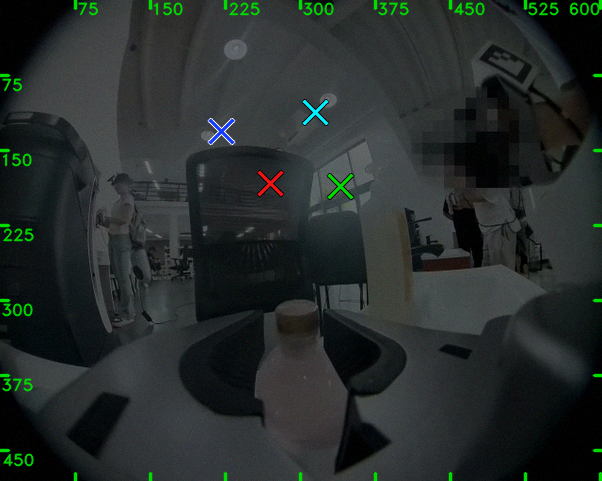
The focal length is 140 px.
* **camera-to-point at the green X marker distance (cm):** 536
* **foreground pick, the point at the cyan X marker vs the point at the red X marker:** point at the red X marker
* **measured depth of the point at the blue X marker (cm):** 423
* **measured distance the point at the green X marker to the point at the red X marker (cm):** 553
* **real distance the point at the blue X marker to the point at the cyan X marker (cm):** 355
